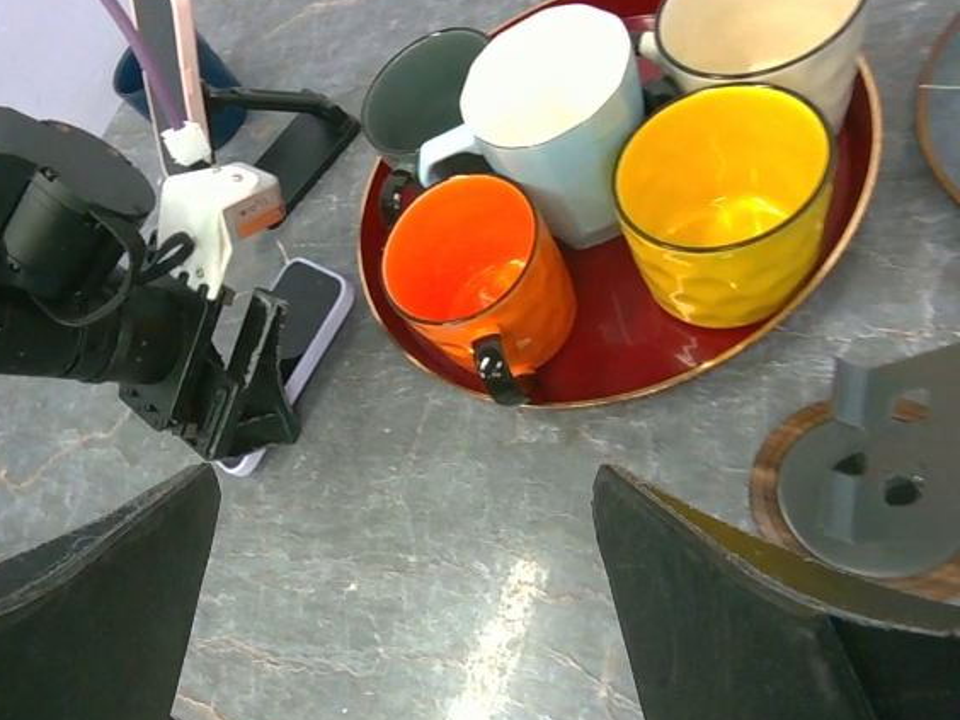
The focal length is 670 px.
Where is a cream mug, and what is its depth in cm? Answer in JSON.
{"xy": [787, 33], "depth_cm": 30.9}
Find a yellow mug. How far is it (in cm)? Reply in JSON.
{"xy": [724, 181], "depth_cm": 34.0}
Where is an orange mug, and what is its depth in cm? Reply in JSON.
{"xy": [474, 271], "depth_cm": 40.6}
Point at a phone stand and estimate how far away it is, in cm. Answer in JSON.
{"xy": [319, 135], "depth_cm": 55.0}
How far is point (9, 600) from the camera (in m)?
0.077
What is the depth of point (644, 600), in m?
0.117
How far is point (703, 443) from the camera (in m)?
0.331
